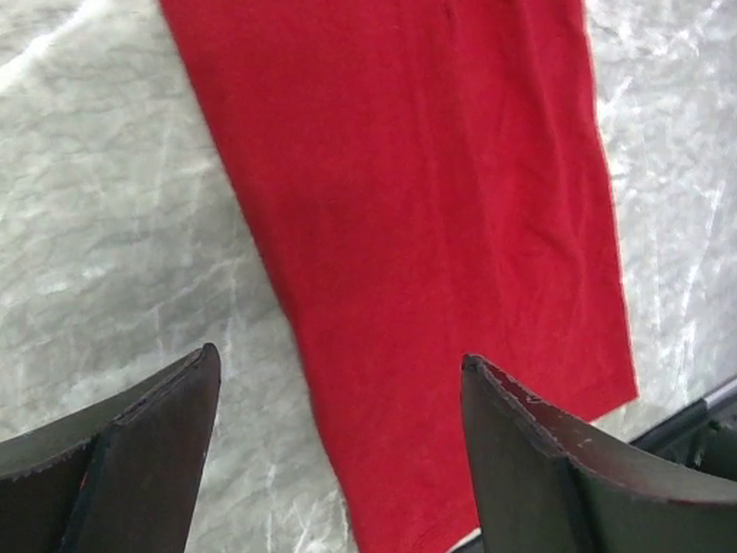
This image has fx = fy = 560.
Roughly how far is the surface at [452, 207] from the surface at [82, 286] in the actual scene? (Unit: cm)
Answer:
17 centimetres
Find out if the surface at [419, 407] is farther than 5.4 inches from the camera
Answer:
yes
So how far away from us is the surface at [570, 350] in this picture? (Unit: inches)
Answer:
Roughly 14 inches.
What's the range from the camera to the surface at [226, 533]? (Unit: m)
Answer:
The surface at [226, 533] sits about 0.25 metres away.
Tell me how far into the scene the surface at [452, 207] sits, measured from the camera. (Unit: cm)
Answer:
It's 29 centimetres away.
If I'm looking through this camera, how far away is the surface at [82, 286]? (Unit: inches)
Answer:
Somewhere near 8 inches.
